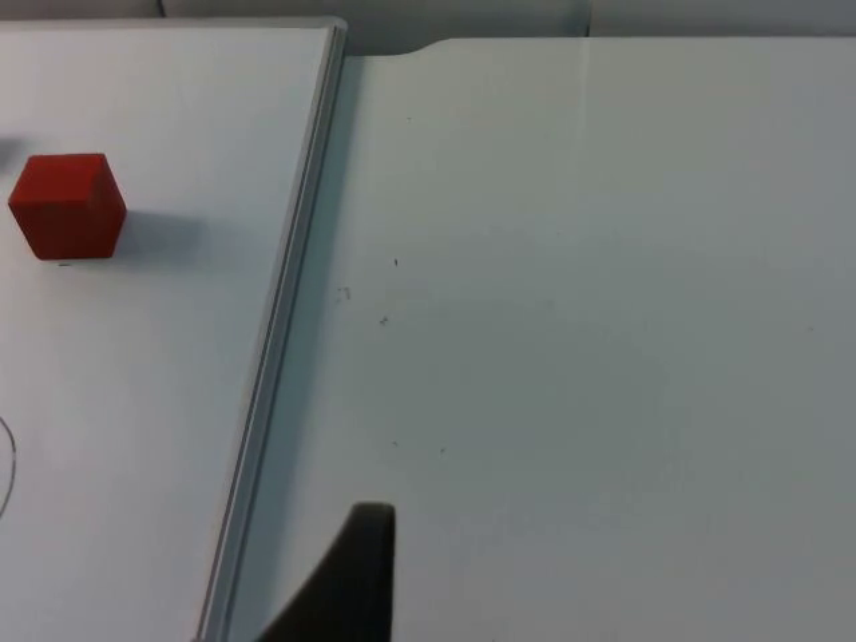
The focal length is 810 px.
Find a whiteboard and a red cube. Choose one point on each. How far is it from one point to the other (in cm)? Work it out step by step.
Whiteboard: pixel (131, 353), depth ≈ 48.8 cm
Red cube: pixel (67, 203), depth ≈ 50.6 cm
Difference across the image ≈ 10.3 cm
Depth difference = 50.6 - 48.8 = 1.8 cm
Distance = √(difference across the image² + depth difference²) = √(10.3² + 1.8²) = 10.5 cm
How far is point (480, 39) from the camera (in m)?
0.721
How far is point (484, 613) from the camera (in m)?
0.383
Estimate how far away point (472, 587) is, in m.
0.391
